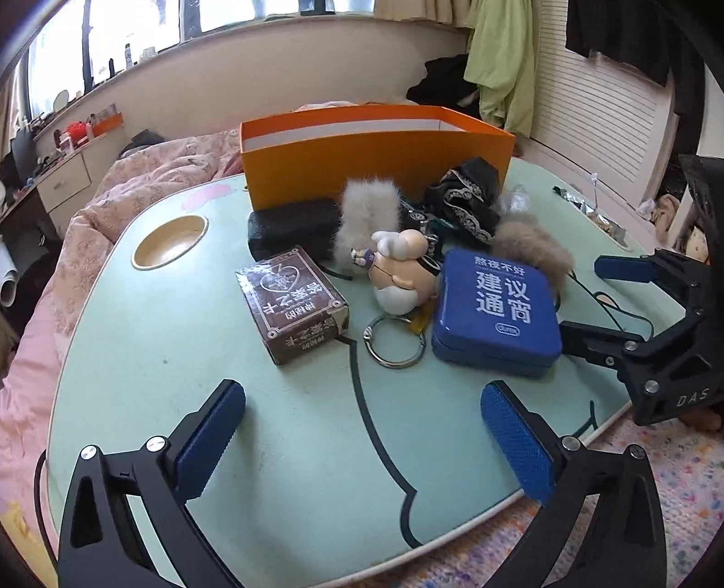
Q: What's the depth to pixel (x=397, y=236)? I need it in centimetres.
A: 12.5
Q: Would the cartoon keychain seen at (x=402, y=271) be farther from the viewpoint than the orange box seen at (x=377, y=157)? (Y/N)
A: N
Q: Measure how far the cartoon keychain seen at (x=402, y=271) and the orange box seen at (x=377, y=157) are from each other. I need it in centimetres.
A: 10.6
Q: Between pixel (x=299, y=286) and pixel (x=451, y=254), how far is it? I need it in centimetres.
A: 8.2
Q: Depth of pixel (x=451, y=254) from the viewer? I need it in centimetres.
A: 14.6
